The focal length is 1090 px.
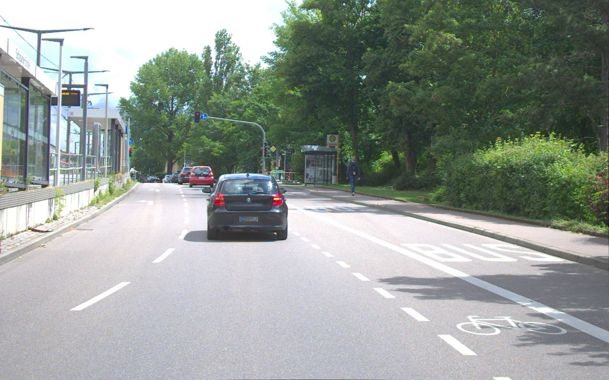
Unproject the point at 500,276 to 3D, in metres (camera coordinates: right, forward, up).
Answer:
(2.90, 15.86, -1.32)

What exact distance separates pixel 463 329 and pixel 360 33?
58249mm

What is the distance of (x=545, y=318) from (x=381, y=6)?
60227 millimetres

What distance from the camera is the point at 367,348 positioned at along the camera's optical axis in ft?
30.6

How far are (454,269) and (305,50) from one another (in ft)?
178

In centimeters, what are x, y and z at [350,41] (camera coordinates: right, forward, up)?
(308, 6980, 925)

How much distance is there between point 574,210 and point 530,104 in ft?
40.3

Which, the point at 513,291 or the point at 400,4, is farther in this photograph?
the point at 400,4

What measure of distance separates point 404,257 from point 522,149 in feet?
48.5

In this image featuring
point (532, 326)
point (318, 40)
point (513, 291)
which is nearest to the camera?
point (532, 326)

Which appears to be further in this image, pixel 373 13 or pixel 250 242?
pixel 373 13

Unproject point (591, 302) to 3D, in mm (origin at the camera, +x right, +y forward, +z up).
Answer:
(3399, 12808, -1365)

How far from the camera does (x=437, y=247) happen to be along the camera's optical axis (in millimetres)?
21577

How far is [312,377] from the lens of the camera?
7945mm

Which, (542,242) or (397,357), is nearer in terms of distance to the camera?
(397,357)

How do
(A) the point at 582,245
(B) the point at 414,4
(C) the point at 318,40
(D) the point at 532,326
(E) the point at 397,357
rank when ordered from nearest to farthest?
(E) the point at 397,357 < (D) the point at 532,326 < (A) the point at 582,245 < (B) the point at 414,4 < (C) the point at 318,40

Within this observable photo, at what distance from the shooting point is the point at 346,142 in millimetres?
72397

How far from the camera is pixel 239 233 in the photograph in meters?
22.3

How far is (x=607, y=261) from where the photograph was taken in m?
17.4

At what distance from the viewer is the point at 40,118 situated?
24004 millimetres

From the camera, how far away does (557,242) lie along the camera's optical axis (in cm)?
2173

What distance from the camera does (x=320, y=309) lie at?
11949mm

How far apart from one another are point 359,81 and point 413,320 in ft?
194
